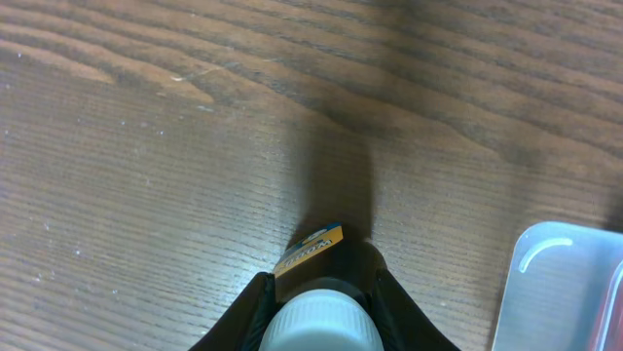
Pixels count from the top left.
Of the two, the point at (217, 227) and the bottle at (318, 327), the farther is the point at (217, 227).
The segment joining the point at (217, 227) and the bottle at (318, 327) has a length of 12.3 centimeters.
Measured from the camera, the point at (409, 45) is 17.2 centimeters away.
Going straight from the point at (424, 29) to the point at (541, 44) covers 6.3 centimeters.
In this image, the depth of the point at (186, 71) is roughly 18.0 centimeters.
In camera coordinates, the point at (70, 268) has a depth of 18.6 centimeters.
